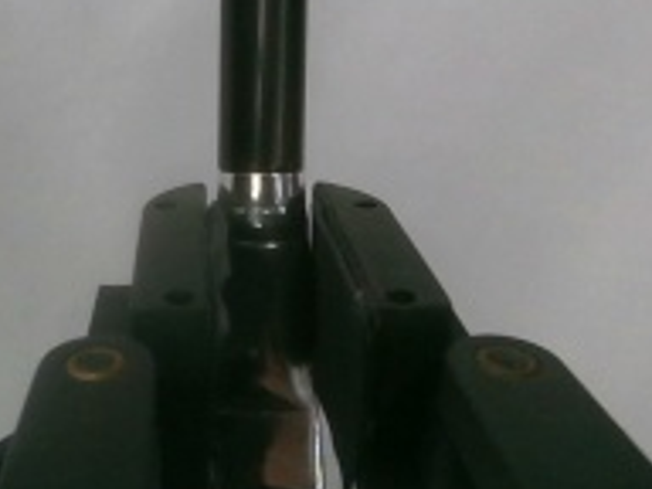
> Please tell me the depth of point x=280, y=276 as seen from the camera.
3.5 inches from the camera.
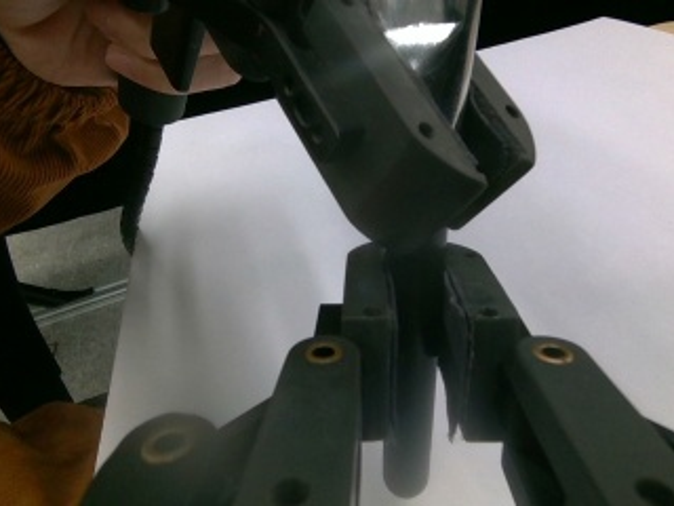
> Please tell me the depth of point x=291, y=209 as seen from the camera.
12.1 inches from the camera.
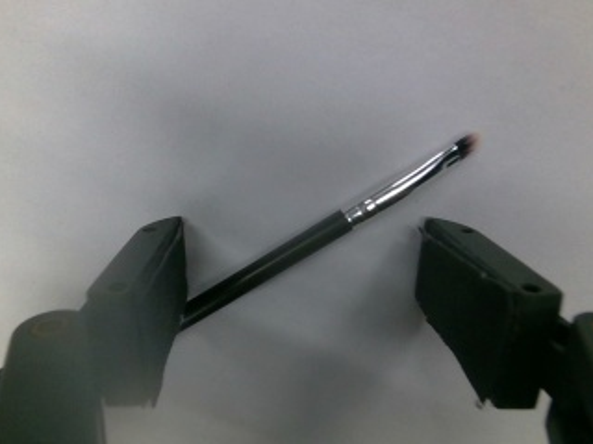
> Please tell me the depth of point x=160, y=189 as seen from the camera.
3.8 inches from the camera.
